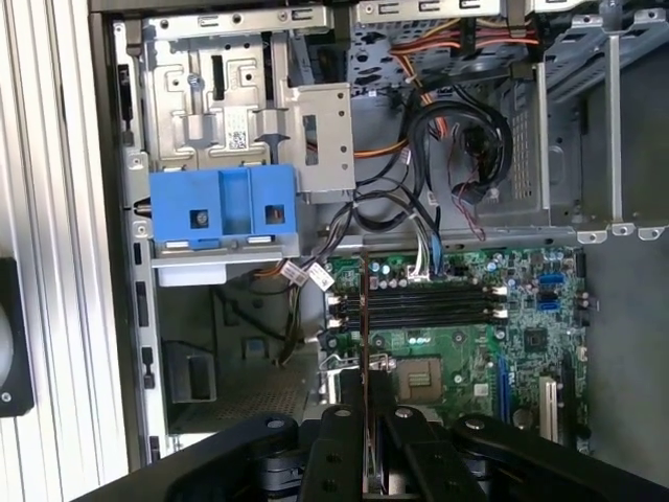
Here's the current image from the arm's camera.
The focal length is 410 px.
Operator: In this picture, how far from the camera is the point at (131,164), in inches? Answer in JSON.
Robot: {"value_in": 9.2}
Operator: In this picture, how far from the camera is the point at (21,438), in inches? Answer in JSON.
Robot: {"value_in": 16.5}
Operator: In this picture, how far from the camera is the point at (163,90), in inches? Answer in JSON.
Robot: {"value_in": 9.3}
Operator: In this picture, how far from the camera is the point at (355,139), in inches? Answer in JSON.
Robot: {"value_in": 15.4}
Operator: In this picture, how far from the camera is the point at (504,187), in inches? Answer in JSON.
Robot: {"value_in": 12.4}
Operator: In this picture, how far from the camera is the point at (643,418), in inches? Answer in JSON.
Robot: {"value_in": 12.5}
